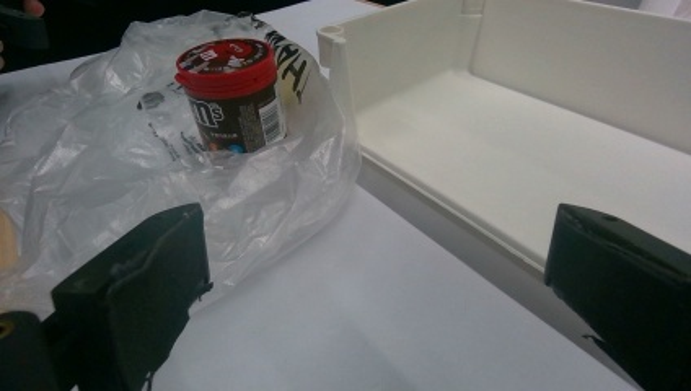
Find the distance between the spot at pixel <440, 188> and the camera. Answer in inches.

About 9.5 in.

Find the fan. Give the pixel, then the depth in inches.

Not in view.

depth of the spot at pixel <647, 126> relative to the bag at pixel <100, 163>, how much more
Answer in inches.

About 2.1 in.

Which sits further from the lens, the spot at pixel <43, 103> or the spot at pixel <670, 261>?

The spot at pixel <43, 103>.

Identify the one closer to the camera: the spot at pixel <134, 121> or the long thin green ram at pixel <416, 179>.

Not visible.

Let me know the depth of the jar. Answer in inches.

About 8.8 in.

